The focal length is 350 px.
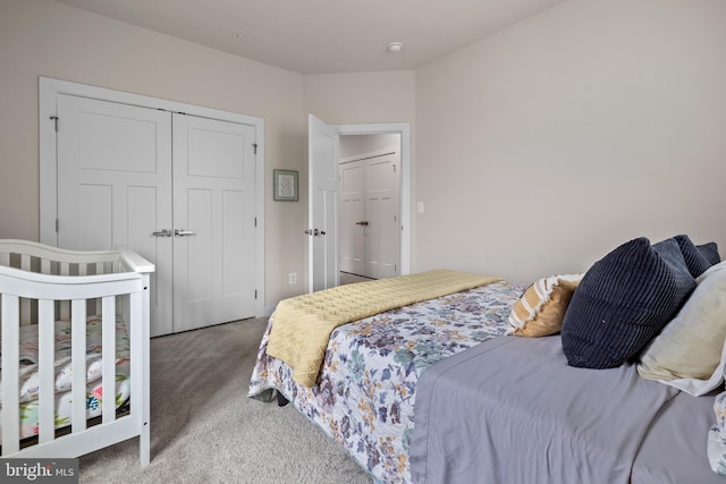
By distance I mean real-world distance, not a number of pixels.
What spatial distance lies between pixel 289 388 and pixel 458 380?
0.94 meters

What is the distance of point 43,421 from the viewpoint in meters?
1.27

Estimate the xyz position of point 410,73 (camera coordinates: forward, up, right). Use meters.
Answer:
(3.62, 1.74, 0.49)

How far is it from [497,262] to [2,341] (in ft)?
9.75

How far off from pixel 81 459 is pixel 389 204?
4.35m

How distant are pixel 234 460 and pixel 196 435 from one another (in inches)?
11.5

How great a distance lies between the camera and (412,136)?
3.66 meters

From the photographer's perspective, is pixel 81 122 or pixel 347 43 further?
pixel 347 43

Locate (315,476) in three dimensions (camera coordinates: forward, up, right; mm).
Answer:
(1408, -941, -189)

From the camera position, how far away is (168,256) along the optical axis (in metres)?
3.02

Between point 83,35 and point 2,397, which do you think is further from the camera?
point 83,35

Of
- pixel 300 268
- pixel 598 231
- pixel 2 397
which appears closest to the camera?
pixel 2 397

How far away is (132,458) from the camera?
152 centimetres

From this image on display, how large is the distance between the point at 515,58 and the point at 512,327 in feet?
7.67

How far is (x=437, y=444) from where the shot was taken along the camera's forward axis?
3.36 ft

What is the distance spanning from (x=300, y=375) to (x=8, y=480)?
1.02m

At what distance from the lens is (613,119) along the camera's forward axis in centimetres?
226

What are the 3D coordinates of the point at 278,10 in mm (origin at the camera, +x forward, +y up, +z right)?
(2572, 1695, -619)

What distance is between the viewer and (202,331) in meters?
3.15

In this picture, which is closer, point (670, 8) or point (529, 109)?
point (670, 8)

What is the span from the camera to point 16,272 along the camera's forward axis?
120 centimetres

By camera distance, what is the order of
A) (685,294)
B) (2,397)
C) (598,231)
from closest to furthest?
(685,294) < (2,397) < (598,231)

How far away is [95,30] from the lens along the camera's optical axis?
2.63m
